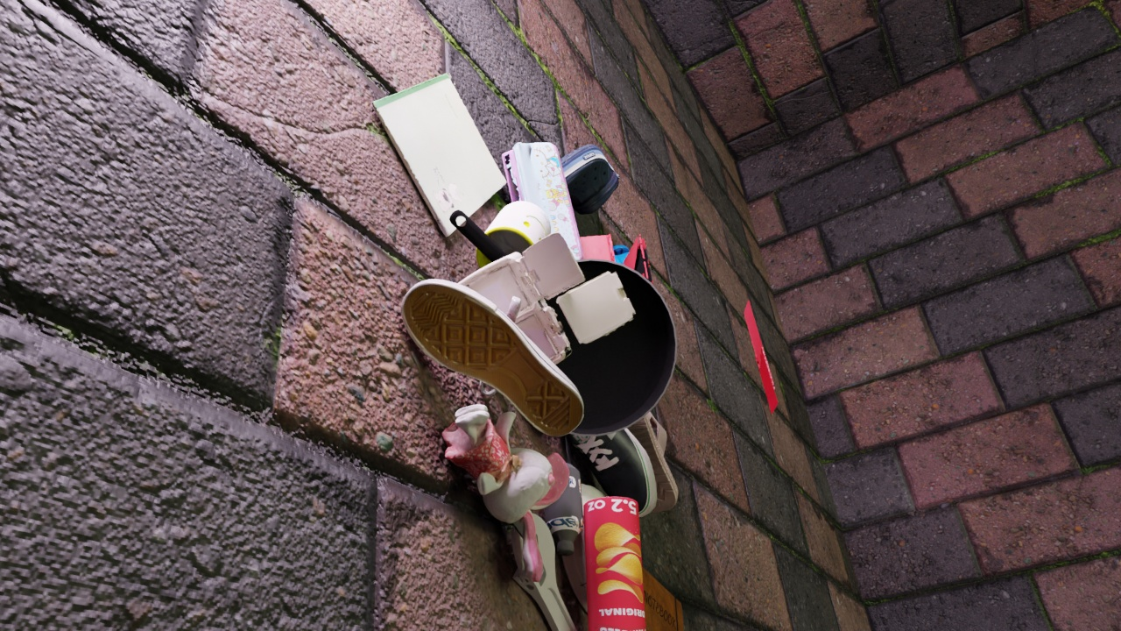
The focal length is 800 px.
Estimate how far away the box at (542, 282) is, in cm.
92.8
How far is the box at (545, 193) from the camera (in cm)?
120.1
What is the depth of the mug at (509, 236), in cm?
108.0
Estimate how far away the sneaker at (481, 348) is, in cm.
89.3
